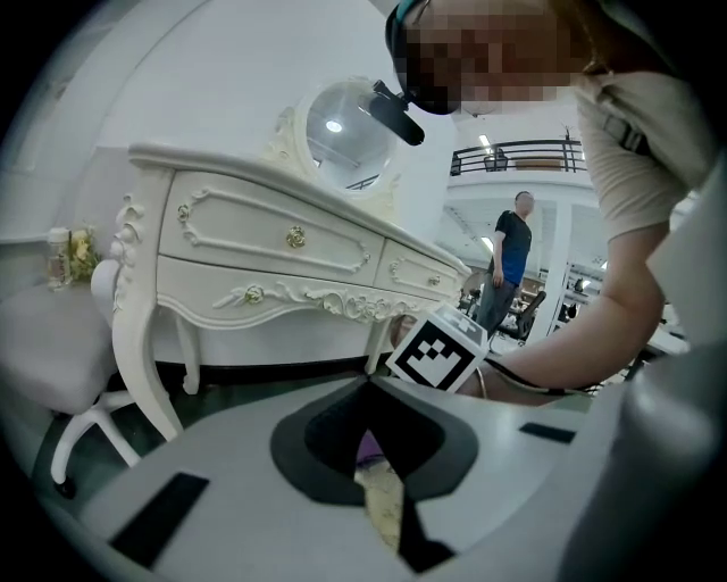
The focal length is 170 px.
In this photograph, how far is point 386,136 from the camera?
0.725 metres

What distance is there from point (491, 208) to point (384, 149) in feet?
10.629

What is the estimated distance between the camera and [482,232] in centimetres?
404.4

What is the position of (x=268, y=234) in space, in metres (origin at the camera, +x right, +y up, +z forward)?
(-0.136, 0.081, 0.220)

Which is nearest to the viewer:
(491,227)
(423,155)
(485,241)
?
(423,155)

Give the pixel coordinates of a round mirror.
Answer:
(342, 126)

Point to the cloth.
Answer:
(369, 451)

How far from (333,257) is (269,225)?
125 millimetres

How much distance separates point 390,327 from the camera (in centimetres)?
95.7

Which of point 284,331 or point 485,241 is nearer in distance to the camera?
point 284,331

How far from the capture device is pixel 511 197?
2.001 m

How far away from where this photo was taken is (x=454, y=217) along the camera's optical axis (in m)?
3.851

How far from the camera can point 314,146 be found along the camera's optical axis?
55.9 cm

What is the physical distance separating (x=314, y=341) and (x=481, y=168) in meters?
4.114

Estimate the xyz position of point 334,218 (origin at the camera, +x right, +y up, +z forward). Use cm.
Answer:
(-5.1, 12.7, 28.5)

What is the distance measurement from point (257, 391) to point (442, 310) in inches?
33.45

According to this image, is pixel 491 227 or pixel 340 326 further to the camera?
pixel 491 227

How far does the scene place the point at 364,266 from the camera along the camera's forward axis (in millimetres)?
363

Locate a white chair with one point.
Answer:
[57,354]

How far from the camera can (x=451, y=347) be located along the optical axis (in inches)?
5.06
